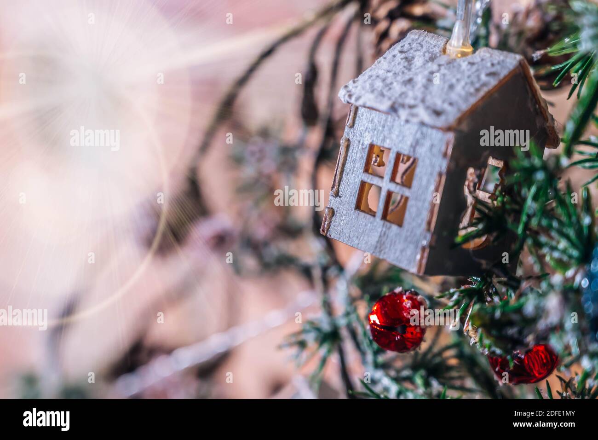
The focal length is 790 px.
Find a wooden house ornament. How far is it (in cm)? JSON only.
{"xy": [430, 153], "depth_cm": 17.7}
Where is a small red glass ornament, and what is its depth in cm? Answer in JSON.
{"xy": [526, 365], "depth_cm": 19.0}
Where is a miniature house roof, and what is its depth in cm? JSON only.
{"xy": [442, 95], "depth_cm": 17.4}
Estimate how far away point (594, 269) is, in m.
0.164
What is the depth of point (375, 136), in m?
0.187
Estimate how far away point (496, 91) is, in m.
0.177
